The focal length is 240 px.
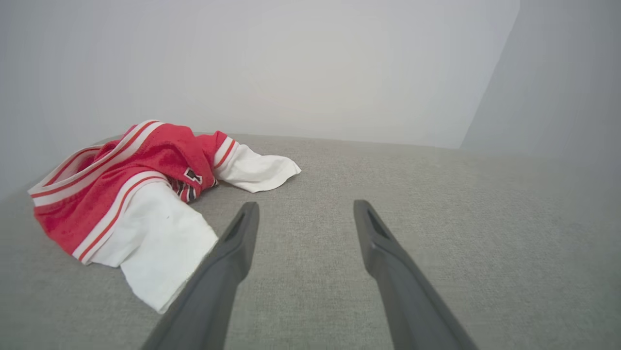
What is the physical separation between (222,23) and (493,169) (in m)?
0.624

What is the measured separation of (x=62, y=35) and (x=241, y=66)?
406mm

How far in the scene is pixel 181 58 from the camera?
560 millimetres

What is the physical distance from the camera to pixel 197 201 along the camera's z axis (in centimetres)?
27.5

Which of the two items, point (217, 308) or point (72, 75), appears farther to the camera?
point (72, 75)

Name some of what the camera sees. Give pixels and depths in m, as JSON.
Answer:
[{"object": "garment", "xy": [136, 184], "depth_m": 0.215}]

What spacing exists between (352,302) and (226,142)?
0.206m

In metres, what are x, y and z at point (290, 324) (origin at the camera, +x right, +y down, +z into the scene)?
(-0.014, 0.119, 0.177)

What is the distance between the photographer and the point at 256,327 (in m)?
0.174

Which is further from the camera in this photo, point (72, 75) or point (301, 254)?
point (72, 75)

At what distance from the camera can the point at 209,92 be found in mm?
602

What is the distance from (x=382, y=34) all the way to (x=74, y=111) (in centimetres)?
81.0

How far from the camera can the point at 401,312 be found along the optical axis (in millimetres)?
60

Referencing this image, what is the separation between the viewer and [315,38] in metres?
0.568

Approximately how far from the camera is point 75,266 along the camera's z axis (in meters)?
0.199

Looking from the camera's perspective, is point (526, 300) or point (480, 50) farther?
point (480, 50)

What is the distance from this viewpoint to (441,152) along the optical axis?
44.1cm

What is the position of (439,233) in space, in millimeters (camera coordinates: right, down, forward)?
(141, 72, 256)
